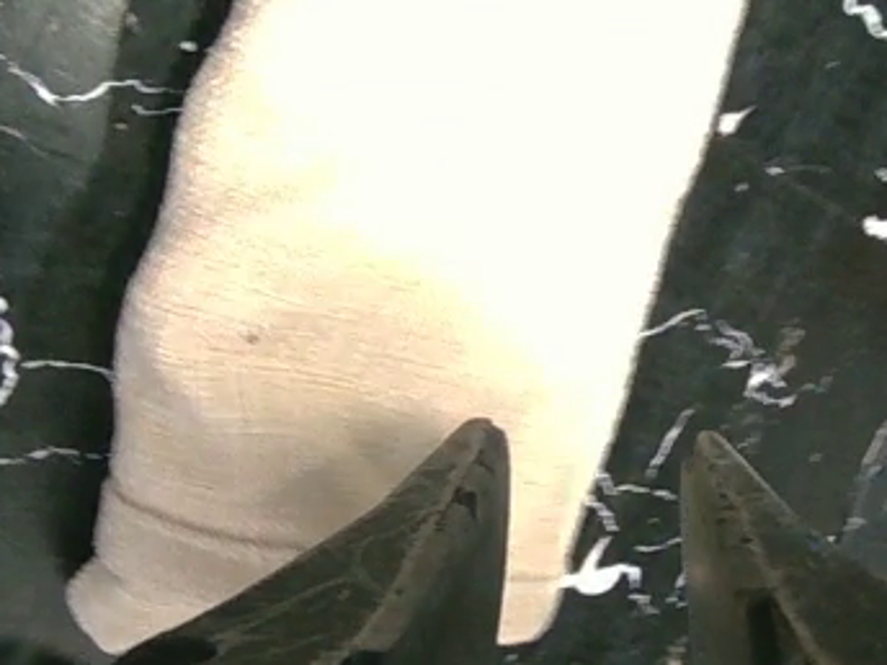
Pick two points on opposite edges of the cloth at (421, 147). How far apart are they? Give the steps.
Physical span: about 7.6 cm
Endpoints: (201, 75), (669, 229)
Apparent span = sqrt((669 - 201)^2 + (229 - 75)^2) = 493 px
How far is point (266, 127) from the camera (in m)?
0.141
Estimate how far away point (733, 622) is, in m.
0.086
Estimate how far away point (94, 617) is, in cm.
15.7
